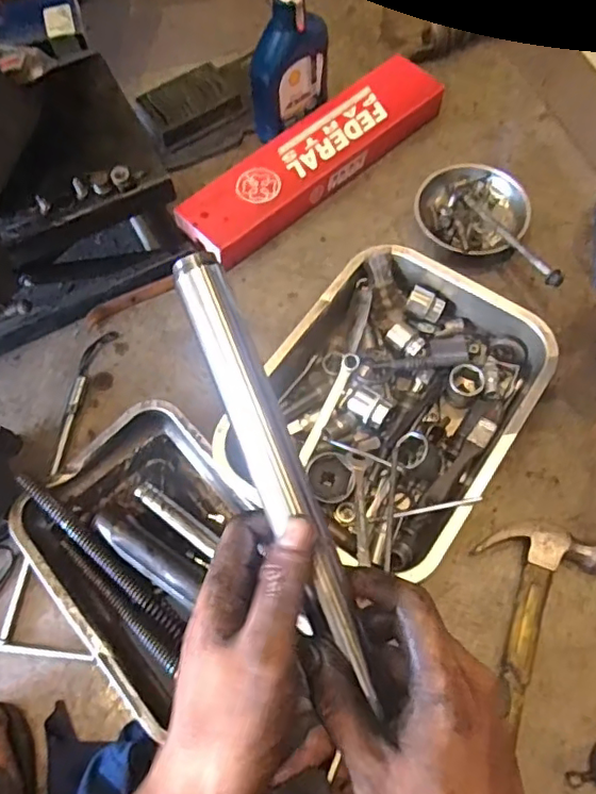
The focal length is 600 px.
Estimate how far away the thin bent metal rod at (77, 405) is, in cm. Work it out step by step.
Endpoints: (113, 331), (49, 477)
True size ≈ 19.4 cm
Apparent size = √((113 − 49)² + (477 − 331)²) = 159 px
Distance from the camera = focal length × true size / apparent size = 600 × 19.4 / 159 = 73.2 cm
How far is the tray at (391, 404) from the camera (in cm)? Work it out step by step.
Endpoints: (500, 294), (342, 558)
True size ≈ 35.2 cm
Apparent size = √((500 − 342)² + (558 − 294)²) = 308 px
Distance from the camera = focal length × true size / apparent size = 600 × 35.2 / 308 = 68.6 cm
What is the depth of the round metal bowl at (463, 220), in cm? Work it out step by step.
Endpoints: (413, 210), (531, 210)
True size ≈ 16.0 cm
Apparent size = 531 − 413 = 118 px
Distance from the camera = focal length × true size / apparent size = 600 × 16.0 / 118 = 81.4 cm
